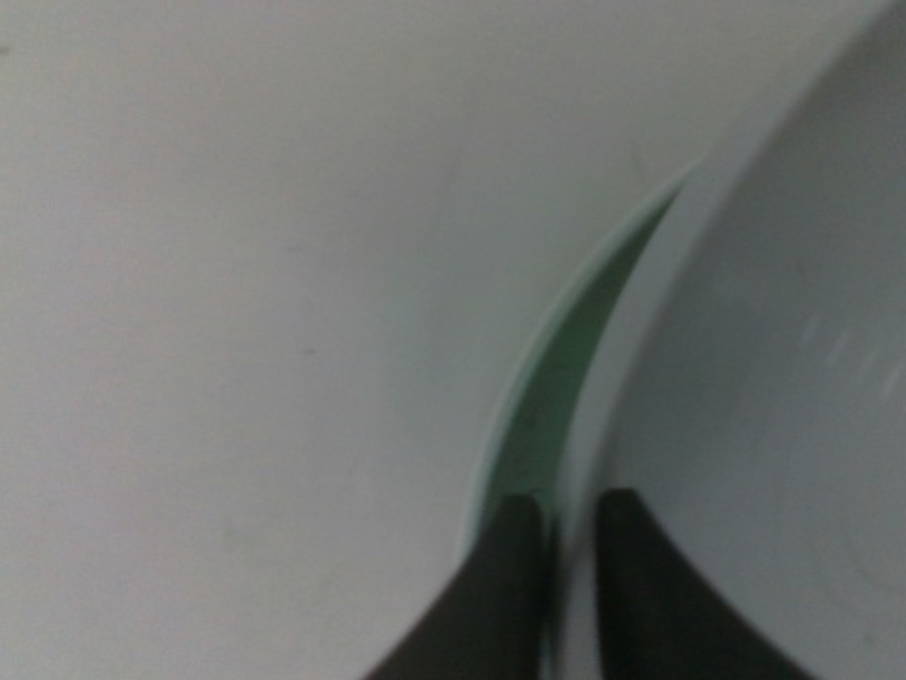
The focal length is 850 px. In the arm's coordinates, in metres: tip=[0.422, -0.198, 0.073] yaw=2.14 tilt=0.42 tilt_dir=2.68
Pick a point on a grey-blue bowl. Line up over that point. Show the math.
Grey-blue bowl: at (884, 378)
Going straight down, the gripper lands at: (470, 466)
Gap right in the image ~ 0.074 m
Gap up in the image ~ 0.016 m
Image right, in the arm's axes = (cos(yaw), sin(yaw)) = (cos(2.14), sin(2.14)) = (-0.539, 0.842)
Image up, in the arm's axes = (-sin(yaw), cos(yaw)) = (-0.842, -0.539)
Move = gap right * image right + gap up * image up = 0.074 * (-0.539, 0.842) + 0.016 * (-0.842, -0.539) = (-0.053, 0.054) m
New position = tip + move = (0.422, -0.198) + (-0.053, 0.054) = (0.369, -0.144) m
Length of the move = sqrt((-0.053)**2 + 0.054**2) = 0.076 m
Lined up already (within 0.02 m)? 0.076 >= 0.02, so no
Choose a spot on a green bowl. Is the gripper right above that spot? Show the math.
Green bowl: at (553, 369)
Going straight down, the gripper lands at: (470, 466)
Gap right in the image ~ 0.017 m
Gap up in the image ~ 0.019 m
Image right, in the arm's axes = (cos(yaw), sin(yaw)) = (cos(2.14), sin(2.14)) = (-0.539, 0.842)
Image up, in the arm's axes = (-sin(yaw), cos(yaw)) = (-0.842, -0.539)
Move = gap right * image right + gap up * image up = 0.017 * (-0.539, 0.842) + 0.019 * (-0.842, -0.539) = (-0.025, 0.004) m
New position = tip + move = (0.422, -0.198) + (-0.025, 0.004) = (0.397, -0.194) m
Length of the move = sqrt((-0.025)**2 + 0.004**2) = 0.025 m
Lined up (within 0.02 m)? 0.025 >= 0.02, so no
